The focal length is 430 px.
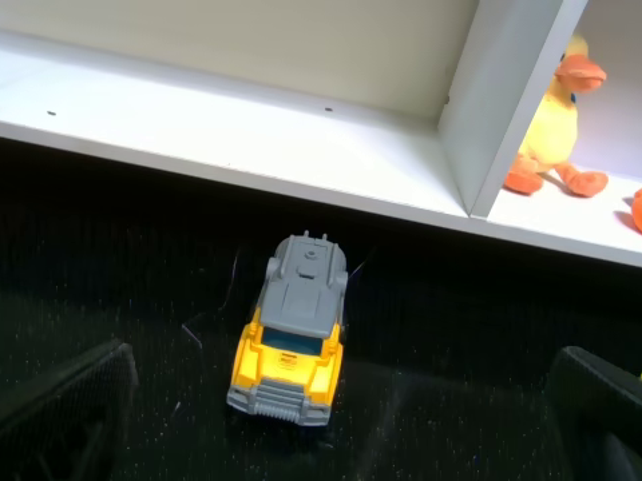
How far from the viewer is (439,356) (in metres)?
0.32

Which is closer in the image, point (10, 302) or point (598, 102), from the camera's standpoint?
point (10, 302)

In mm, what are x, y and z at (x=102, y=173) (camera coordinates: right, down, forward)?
(-223, -69, 438)

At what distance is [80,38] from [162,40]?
0.09 meters

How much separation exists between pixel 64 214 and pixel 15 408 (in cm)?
35.7

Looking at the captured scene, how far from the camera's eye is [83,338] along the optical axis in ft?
0.90

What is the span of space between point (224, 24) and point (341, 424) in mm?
378

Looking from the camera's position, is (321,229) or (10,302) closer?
(10,302)

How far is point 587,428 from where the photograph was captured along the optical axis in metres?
0.08

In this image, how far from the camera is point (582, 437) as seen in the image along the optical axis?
86mm

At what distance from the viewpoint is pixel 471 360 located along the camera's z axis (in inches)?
12.55

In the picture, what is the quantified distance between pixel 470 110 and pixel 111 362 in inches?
12.93

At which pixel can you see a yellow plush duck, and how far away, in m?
[554,123], 0.340 m

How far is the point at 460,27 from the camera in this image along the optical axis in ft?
1.32

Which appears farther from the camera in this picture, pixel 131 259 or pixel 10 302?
pixel 131 259

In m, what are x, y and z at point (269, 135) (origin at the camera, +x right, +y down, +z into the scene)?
(-0.042, -0.085, 0.352)

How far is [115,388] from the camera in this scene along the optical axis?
3.62 inches

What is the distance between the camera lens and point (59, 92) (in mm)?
346
